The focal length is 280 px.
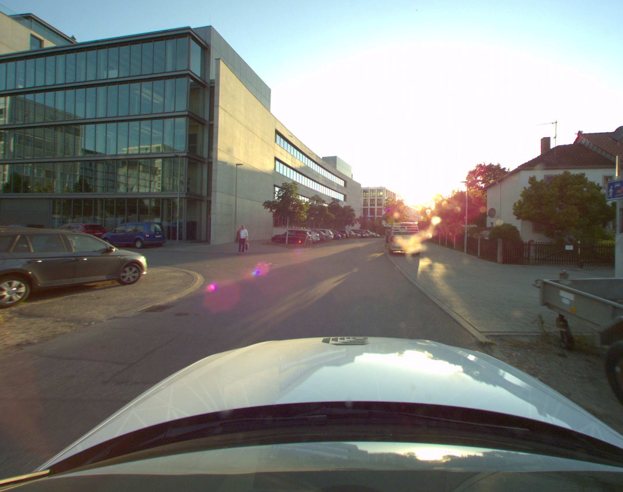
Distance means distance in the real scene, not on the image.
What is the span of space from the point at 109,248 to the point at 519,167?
2266cm

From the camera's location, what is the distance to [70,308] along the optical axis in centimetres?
605

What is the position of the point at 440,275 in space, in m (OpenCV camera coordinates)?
(4.29, 0.99, 9.00)

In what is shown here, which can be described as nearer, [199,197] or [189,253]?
[189,253]

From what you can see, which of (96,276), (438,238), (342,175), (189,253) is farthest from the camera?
(342,175)

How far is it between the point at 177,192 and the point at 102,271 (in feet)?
60.7

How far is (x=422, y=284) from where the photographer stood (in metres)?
7.72

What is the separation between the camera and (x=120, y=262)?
26.4ft

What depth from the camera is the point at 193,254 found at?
17784 millimetres

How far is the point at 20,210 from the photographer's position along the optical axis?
3121cm

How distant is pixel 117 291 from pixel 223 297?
2.88 meters

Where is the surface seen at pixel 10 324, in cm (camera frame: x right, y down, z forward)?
(-484, 124, 523)

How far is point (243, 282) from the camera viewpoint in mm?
8810

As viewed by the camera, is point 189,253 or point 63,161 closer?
point 189,253

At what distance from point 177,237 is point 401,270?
20342 millimetres

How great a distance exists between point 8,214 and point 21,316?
3662 cm

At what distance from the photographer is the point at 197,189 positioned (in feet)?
88.0

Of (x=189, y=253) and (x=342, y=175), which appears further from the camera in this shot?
(x=342, y=175)

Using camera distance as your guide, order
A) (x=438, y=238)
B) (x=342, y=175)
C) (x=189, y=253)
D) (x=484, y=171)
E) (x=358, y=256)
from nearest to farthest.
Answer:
1. (x=358, y=256)
2. (x=189, y=253)
3. (x=438, y=238)
4. (x=484, y=171)
5. (x=342, y=175)

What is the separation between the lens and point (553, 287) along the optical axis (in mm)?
3197

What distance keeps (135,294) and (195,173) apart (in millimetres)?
22223

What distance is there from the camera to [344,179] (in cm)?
6771

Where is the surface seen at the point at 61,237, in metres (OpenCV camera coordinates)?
(-5.51, -0.21, 6.93)
